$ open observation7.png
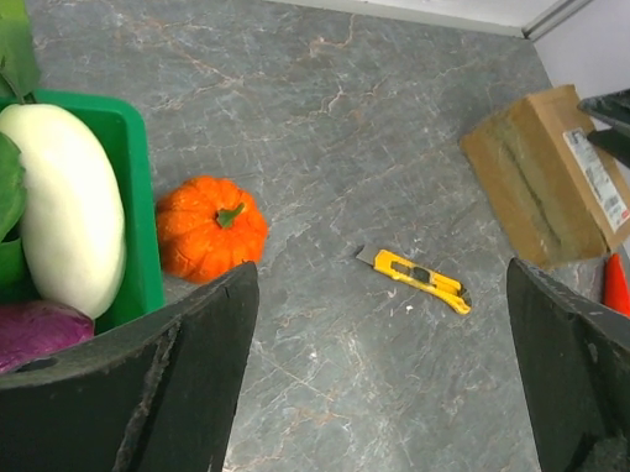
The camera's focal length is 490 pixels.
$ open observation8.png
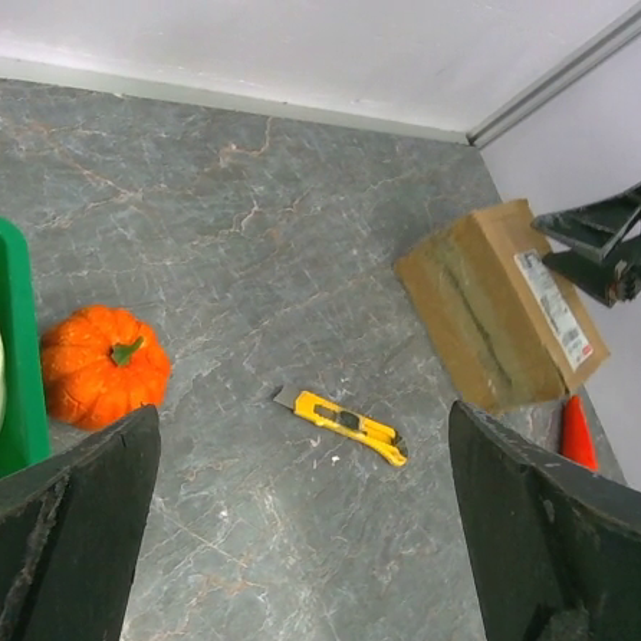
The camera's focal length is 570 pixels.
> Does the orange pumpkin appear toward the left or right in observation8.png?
left
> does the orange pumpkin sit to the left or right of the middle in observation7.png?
left
